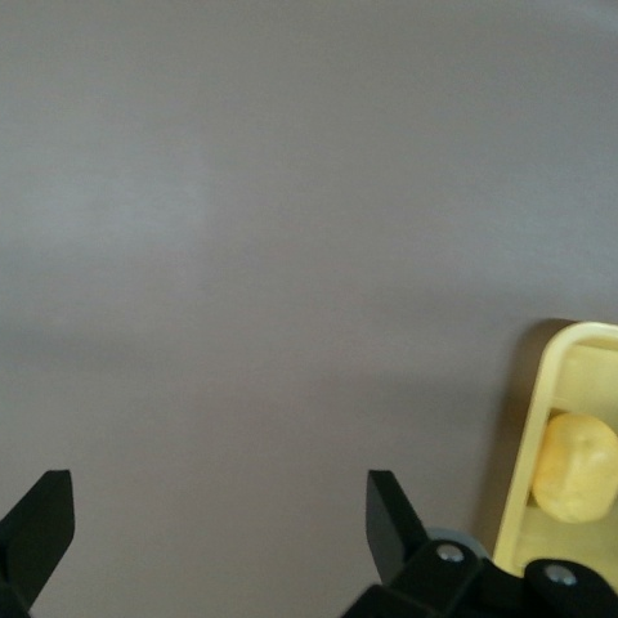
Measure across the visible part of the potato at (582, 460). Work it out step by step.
Real size ≈ 9.2 cm
Edges: (566, 522), (594, 418)
Apparent size = √((594 - 566)² + (522 - 418)²) = 108 px
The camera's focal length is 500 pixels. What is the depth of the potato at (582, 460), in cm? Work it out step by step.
Depth = focal length × real size / apparent size = 500 × 9.2 / 108 = 42.6 cm
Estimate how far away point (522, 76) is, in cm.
41.1
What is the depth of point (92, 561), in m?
0.529
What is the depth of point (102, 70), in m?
0.468
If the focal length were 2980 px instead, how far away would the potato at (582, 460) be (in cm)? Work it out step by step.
Depth = focal length × real size / apparent size = 2980 × 9.2 / 108 = 253.9 cm
